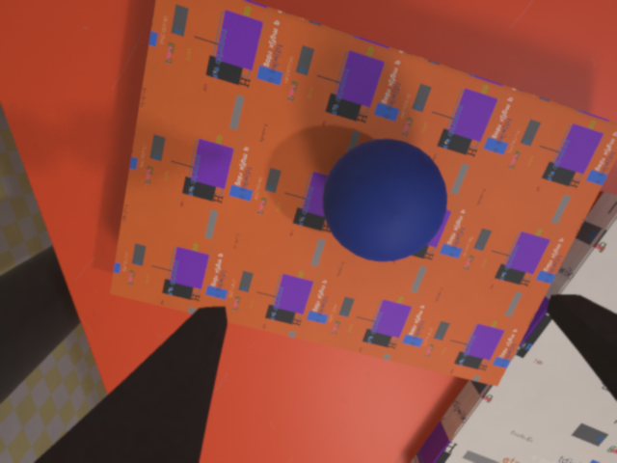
The depth at the spot at pixel x=55, y=183 is 9 inches.
Of the ball at x=385, y=200 and the spot at pixel x=133, y=22, the camera is closer to the ball at x=385, y=200.
From the viewpoint of this photo, the book at x=269, y=157 is 8 inches away.
The spot at pixel x=522, y=295 and the ball at x=385, y=200 are 5 inches apart.
The segment joining the book at x=269, y=157 and the spot at pixel x=325, y=196 has a length of 2 inches.
Relative to the spot at pixel x=325, y=196, the spot at pixel x=516, y=369 is further back by 3 inches.
The depth of the spot at pixel x=144, y=178 is 8 inches.
The camera sees the spot at pixel x=522, y=295 at a depth of 9 inches.
